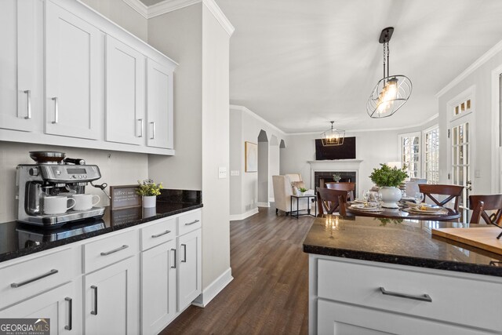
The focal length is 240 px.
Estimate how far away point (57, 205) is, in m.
1.281
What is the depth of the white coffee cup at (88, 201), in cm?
143.1
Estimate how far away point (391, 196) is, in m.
2.338
